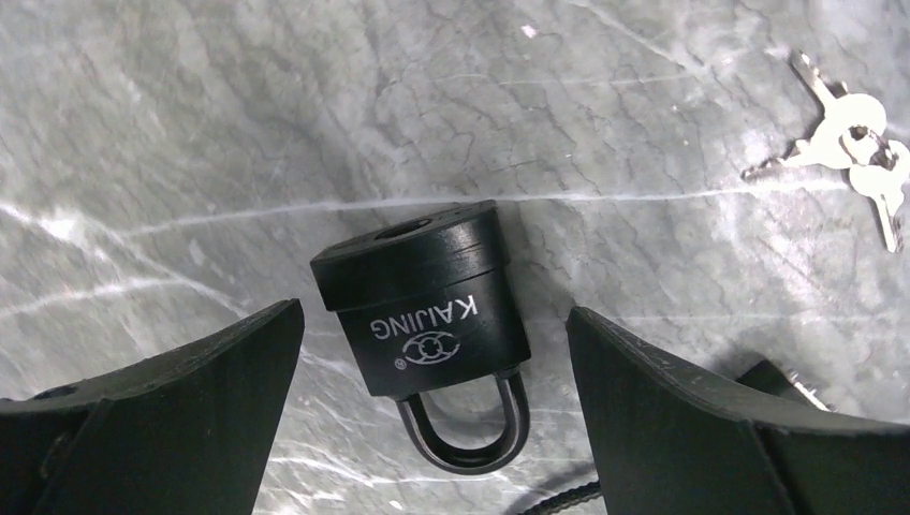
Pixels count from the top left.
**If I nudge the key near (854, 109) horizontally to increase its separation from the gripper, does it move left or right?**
right

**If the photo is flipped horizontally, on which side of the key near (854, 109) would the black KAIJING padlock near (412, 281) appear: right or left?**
right

